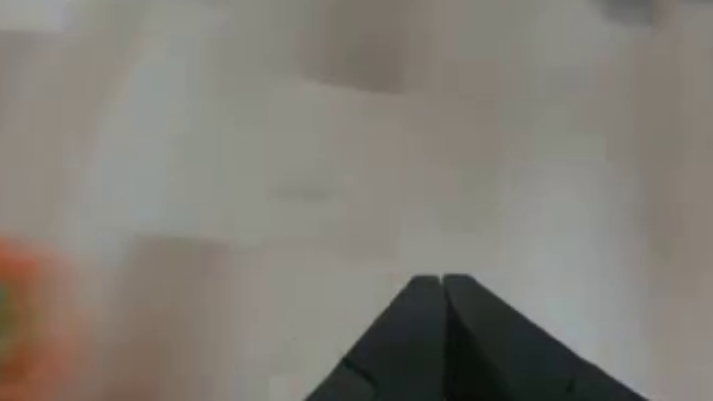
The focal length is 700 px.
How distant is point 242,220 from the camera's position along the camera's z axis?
25.7cm

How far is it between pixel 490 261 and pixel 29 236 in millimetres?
166

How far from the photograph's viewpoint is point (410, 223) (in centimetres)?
25.8

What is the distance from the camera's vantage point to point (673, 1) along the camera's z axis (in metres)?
0.300

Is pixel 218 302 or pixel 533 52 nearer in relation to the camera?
pixel 218 302

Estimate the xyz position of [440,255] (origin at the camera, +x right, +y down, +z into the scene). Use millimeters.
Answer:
(30, 20, 253)

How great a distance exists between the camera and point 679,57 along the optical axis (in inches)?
11.34

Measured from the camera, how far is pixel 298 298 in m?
0.246

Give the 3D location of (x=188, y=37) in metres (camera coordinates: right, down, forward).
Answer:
(-0.069, -0.067, 0.289)

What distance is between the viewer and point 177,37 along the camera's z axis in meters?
0.288

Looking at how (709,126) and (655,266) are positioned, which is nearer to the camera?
(655,266)

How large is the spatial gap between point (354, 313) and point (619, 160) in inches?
4.68

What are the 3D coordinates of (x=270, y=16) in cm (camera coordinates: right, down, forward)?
(-3.6, -7.7, 29.3)

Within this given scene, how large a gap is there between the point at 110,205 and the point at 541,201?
0.160 m

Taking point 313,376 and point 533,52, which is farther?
point 533,52

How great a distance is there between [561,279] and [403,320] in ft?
0.578

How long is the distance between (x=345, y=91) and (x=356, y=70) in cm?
1.1

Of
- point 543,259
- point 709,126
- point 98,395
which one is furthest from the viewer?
point 709,126

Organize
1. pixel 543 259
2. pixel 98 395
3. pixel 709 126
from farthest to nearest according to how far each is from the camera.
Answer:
pixel 709 126 → pixel 543 259 → pixel 98 395

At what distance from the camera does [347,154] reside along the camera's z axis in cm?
26.9

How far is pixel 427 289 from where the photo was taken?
10.1 centimetres

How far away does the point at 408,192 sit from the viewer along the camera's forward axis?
0.861 ft

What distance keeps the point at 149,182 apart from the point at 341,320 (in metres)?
0.089
